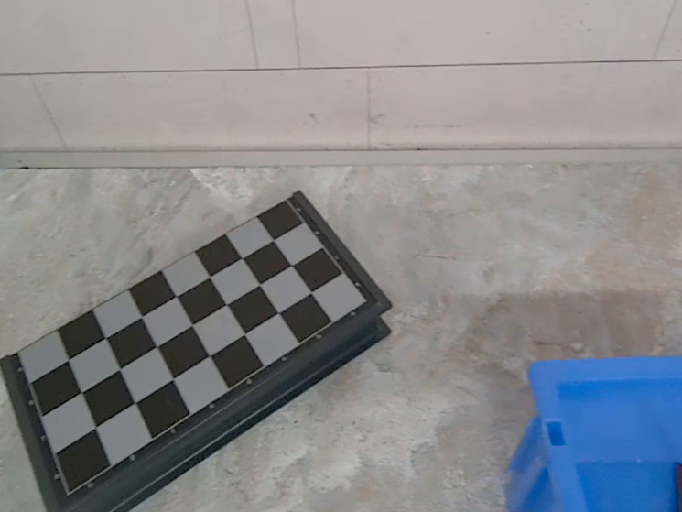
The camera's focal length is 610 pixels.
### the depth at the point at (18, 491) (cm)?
It's 41.9 cm away.

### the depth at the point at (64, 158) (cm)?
It's 59.5 cm away.

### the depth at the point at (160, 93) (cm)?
It's 55.7 cm away.

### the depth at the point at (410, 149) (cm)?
It's 58.4 cm away.

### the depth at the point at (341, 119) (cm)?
It's 56.5 cm away.

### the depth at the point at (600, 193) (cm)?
It's 50.8 cm away.

